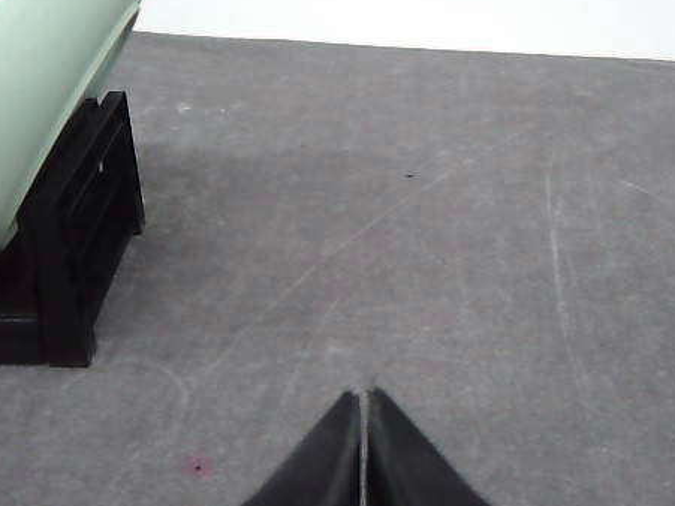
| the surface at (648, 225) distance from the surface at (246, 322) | 25.5 centimeters |
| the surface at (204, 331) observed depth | 31.4 centimeters |
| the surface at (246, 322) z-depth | 32.1 centimeters |
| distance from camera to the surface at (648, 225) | 41.0 centimeters |
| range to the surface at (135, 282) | 34.4 centimeters |
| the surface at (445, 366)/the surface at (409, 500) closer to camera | The surface at (409, 500) |
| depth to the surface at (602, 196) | 43.8 centimeters |
